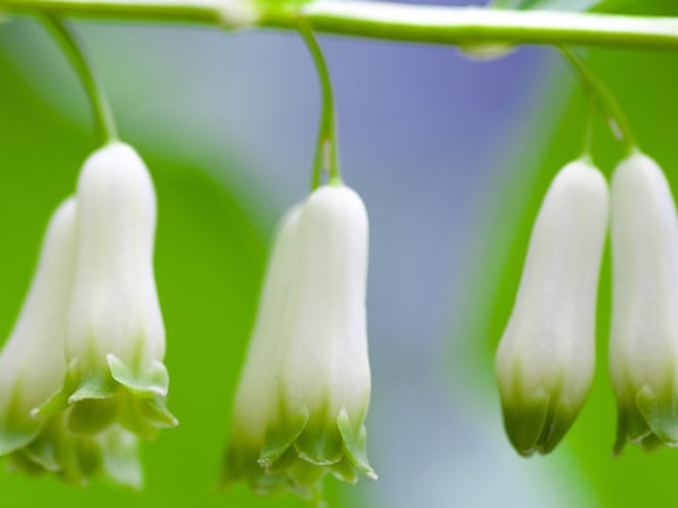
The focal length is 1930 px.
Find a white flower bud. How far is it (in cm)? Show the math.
Position in the image: (307, 354)
Endpoints: (286, 489), (335, 183)
Apparent span = √((335 − 286)² + (489 − 183)²) = 310 px
True span ≈ 1.8 cm
Depth = focal length × true span ÷ apparent span = 1930 × 1.8 ÷ 310 = 11.2 cm
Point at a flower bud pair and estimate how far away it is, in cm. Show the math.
Position in the image: (84, 337)
Endpoints: (59, 475), (123, 143)
Apparent span = √((123 − 59)² + (475 − 143)²) = 338 px
True span ≈ 2.0 cm
Depth = focal length × true span ÷ apparent span = 1930 × 2.0 ÷ 338 = 11.4 cm
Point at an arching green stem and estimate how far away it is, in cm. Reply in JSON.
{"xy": [324, 114], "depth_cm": 11.0}
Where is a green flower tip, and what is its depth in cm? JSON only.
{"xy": [58, 449], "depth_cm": 11.5}
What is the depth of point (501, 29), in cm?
10.8
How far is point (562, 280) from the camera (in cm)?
10.9
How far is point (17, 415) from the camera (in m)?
0.113
